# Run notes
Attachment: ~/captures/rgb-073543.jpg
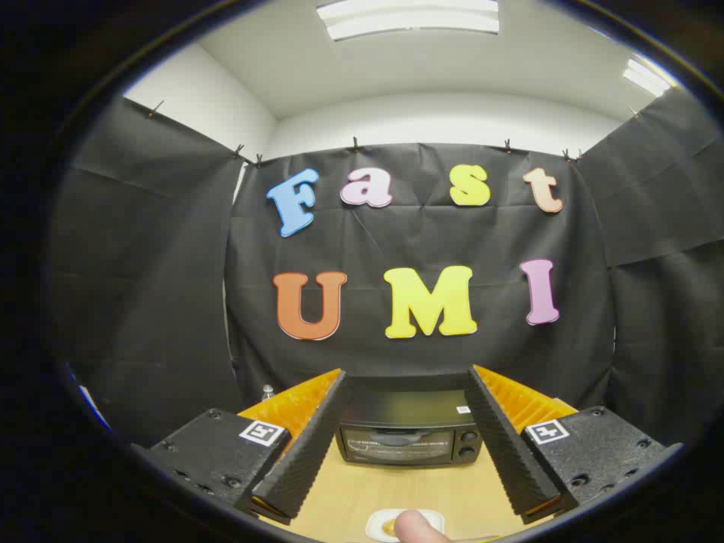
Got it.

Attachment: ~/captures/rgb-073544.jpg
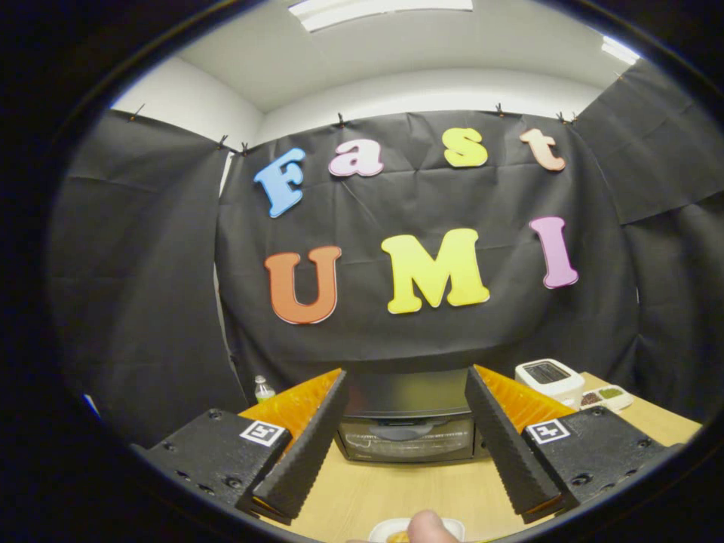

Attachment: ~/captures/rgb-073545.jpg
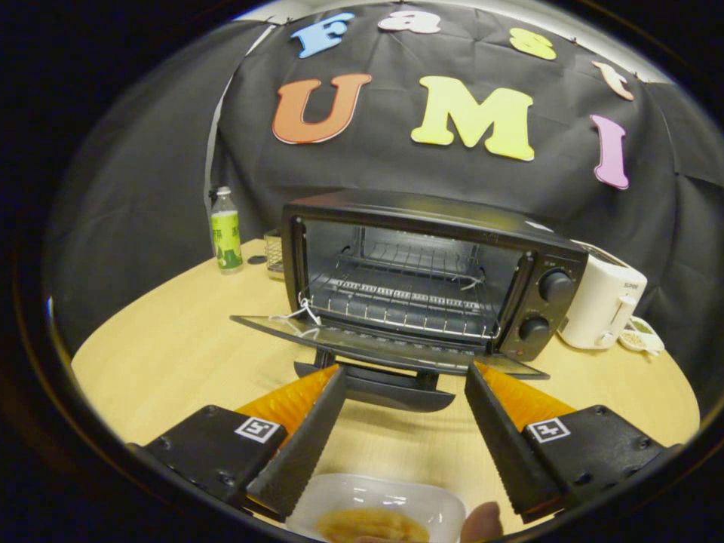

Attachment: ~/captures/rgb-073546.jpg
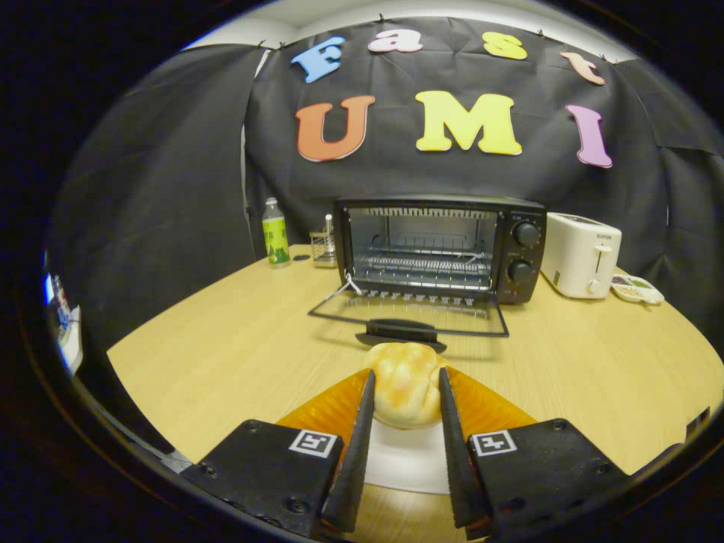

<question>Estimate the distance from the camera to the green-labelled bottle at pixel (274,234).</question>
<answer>It's about 24.1 in away.</answer>
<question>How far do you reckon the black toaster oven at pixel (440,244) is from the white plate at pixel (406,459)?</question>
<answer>Somewhere around 20.3 in.</answer>
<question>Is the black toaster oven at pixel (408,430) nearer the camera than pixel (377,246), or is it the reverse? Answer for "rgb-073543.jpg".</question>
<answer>The black toaster oven at pixel (408,430), I think.</answer>
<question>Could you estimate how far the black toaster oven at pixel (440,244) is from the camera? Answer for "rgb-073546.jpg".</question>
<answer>The black toaster oven at pixel (440,244) sits about 22.2 in away.</answer>
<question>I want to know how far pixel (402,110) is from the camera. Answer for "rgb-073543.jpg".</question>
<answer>It's 55.3 in away.</answer>
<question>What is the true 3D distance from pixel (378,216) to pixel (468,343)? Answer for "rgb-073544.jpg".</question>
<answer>roughly 23.8 in</answer>
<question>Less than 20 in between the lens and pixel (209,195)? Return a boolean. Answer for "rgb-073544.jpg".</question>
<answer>false</answer>
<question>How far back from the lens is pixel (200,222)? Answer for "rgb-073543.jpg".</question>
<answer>Its depth is about 35.7 in.</answer>
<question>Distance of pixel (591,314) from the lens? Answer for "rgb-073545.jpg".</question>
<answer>It's roughly 9.4 in from the lens.</answer>
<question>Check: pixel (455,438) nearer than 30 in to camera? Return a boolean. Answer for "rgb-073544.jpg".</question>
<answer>true</answer>
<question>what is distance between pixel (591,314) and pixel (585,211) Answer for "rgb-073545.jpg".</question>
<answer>Roughly 19.1 in.</answer>
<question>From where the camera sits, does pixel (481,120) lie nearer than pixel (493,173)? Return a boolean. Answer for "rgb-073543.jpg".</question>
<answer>false</answer>
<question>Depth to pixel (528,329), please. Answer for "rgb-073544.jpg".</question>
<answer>The depth is 26.3 in.</answer>
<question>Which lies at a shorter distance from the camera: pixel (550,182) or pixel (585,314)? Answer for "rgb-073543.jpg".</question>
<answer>Pixel (585,314), I think.</answer>
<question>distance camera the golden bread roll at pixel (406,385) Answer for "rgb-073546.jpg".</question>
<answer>Its depth is about 4.7 in.</answer>
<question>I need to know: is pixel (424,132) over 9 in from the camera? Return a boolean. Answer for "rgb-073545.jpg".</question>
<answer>true</answer>
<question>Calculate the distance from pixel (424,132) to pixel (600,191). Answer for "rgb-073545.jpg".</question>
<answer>Looks like 22.4 in.</answer>
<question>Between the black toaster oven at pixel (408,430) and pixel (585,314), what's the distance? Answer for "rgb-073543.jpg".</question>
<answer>approx 36.9 in</answer>
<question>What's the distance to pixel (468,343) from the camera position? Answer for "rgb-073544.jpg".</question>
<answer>It's 27.9 in away.</answer>
